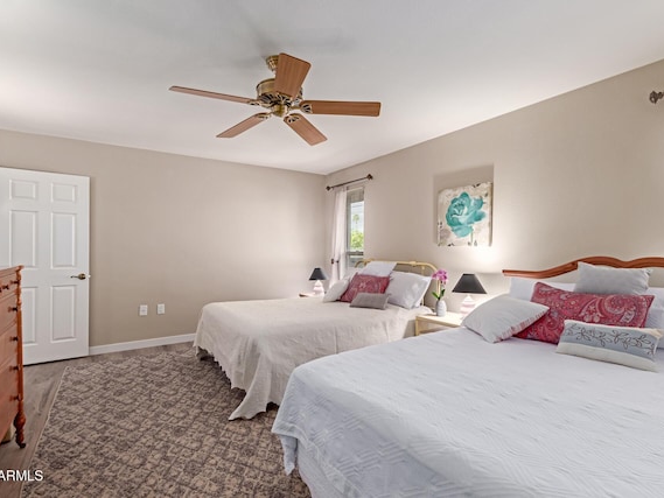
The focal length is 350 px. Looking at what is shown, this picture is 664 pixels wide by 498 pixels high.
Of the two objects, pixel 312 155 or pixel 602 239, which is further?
pixel 312 155

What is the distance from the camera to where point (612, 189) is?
2583 mm

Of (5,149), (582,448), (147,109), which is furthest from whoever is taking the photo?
(5,149)

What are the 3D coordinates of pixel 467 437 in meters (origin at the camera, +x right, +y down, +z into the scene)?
(0.42, 0.59, 1.10)

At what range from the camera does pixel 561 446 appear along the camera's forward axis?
3.42ft

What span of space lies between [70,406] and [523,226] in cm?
405

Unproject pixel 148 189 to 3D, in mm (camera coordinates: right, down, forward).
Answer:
(-2319, -753, 4492)

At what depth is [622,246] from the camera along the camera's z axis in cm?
252

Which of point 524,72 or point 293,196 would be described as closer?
point 524,72

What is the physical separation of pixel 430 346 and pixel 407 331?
152 cm

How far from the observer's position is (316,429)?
1.54 metres

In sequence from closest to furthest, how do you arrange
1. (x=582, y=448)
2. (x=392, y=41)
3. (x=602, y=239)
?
(x=582, y=448), (x=392, y=41), (x=602, y=239)

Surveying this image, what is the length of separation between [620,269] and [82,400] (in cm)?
408

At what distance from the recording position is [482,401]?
1.35 metres

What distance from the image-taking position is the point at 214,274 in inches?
195

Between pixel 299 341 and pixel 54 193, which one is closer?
pixel 299 341

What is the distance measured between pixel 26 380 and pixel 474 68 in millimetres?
4682

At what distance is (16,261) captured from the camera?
367 cm

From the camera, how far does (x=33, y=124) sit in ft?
11.7

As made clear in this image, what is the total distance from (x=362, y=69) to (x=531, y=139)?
1672mm

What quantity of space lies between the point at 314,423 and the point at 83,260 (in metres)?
3.76

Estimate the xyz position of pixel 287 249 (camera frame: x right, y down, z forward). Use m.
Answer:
(-0.70, 0.00, 5.57)

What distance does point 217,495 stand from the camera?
181 cm
